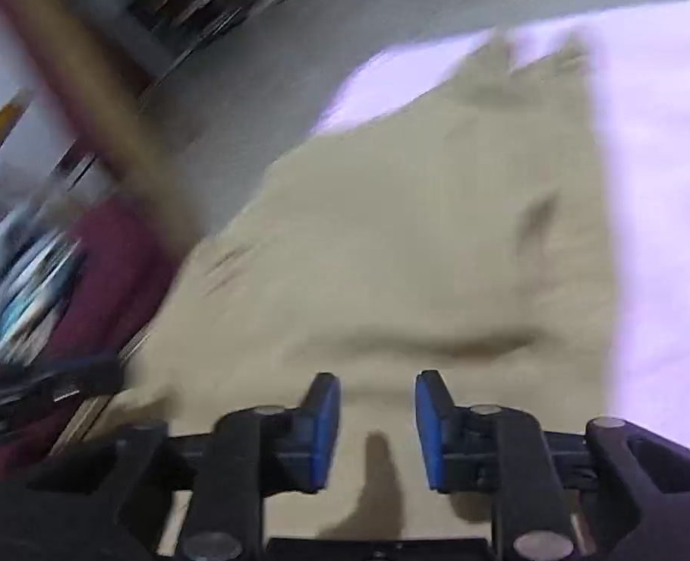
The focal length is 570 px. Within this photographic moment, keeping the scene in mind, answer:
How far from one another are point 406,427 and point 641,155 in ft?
0.460

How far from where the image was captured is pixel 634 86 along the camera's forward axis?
22.3 cm

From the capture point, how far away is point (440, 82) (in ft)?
1.073

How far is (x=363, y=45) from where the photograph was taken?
169.5cm

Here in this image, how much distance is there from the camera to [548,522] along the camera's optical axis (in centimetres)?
6.1

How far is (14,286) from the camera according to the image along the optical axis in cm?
42.2

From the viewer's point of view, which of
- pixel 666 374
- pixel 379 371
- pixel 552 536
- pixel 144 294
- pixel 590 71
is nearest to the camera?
pixel 552 536

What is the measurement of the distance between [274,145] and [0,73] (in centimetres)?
237.1

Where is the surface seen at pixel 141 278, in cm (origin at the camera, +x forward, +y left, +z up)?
(41.2, 15.5, 0.0)

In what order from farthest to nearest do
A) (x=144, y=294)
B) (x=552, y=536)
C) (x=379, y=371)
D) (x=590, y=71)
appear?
1. (x=144, y=294)
2. (x=590, y=71)
3. (x=379, y=371)
4. (x=552, y=536)

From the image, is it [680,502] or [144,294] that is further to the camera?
[144,294]

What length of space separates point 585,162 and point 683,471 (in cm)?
17.3

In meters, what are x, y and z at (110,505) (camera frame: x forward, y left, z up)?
(0.064, 0.030, -0.029)

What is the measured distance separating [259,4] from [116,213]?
11.854 feet

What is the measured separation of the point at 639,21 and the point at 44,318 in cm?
47.9

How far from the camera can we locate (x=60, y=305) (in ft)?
1.435

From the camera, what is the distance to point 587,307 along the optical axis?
0.178 metres

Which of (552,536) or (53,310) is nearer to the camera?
(552,536)

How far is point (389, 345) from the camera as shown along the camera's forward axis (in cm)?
20.0

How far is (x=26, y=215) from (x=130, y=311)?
161 mm

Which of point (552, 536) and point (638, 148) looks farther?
point (638, 148)

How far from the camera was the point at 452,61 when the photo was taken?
0.349 m

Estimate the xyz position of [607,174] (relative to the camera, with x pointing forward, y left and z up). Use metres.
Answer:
(0.207, -0.105, 0.042)
